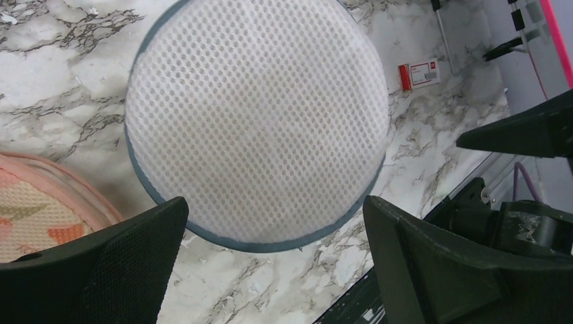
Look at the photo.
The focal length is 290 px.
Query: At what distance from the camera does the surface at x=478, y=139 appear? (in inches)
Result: 8.1 in.
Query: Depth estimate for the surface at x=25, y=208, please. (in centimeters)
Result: 19.0 cm.
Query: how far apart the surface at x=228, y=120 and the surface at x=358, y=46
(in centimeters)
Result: About 8.8 cm, straight-line.
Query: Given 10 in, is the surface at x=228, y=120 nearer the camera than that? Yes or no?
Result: yes
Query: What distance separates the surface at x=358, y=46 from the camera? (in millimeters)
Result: 173 mm, roughly.
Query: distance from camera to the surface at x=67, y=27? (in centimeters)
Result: The depth is 23.2 cm.
